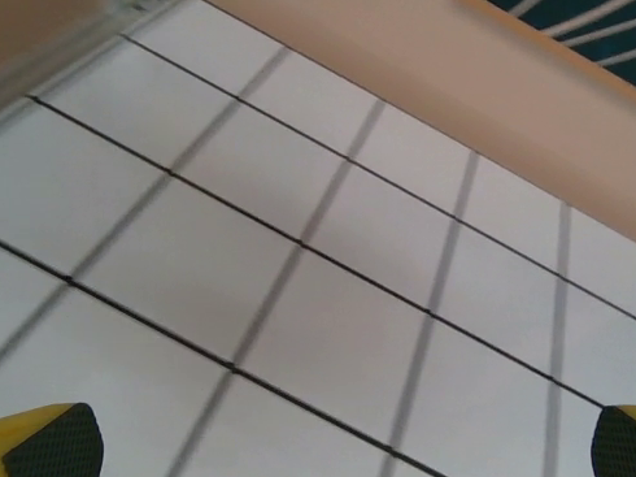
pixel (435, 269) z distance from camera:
14.7 inches
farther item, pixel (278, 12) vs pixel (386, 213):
pixel (278, 12)
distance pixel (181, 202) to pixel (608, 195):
15.4 inches
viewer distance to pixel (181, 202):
13.2 inches
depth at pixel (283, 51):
18.6 inches
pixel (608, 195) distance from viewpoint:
18.7 inches
